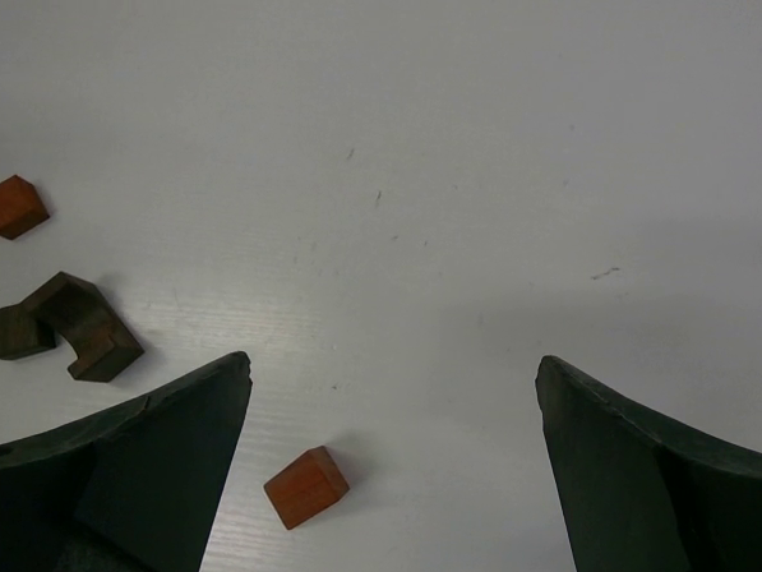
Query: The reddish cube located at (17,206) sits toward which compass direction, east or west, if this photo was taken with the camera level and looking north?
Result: west
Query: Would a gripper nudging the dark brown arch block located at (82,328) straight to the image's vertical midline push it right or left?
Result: right
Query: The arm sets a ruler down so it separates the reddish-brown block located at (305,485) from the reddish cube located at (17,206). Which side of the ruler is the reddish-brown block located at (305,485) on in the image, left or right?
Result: right
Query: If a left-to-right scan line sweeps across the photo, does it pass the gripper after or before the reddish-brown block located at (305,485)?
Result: after
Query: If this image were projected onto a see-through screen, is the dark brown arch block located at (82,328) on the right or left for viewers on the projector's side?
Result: left
